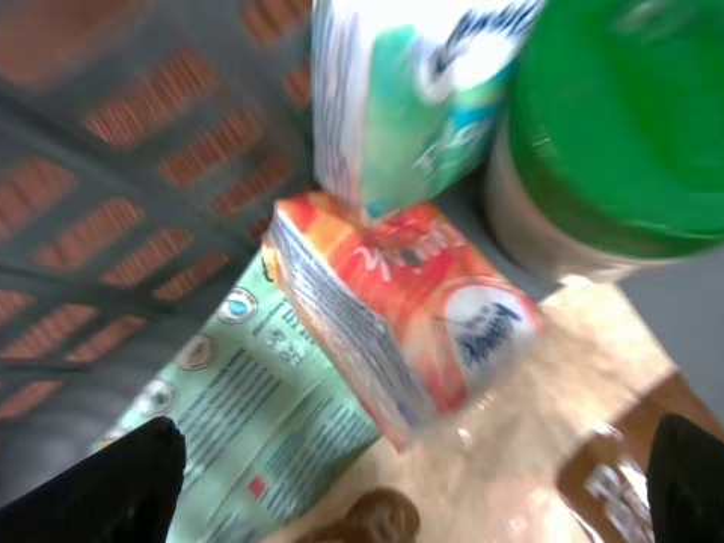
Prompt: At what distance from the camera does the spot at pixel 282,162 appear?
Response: About 134 millimetres.

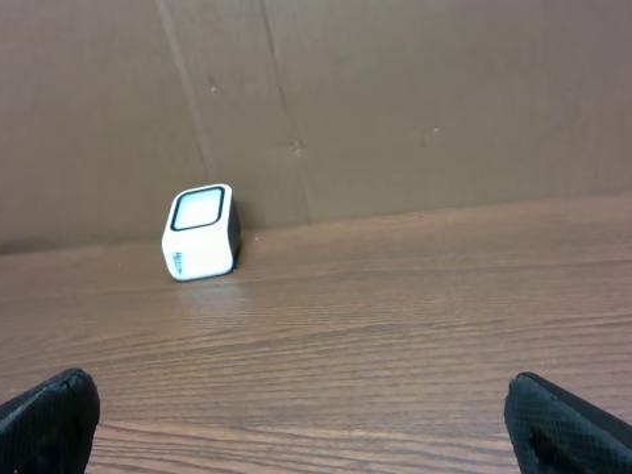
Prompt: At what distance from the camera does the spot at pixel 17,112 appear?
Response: About 687 millimetres.

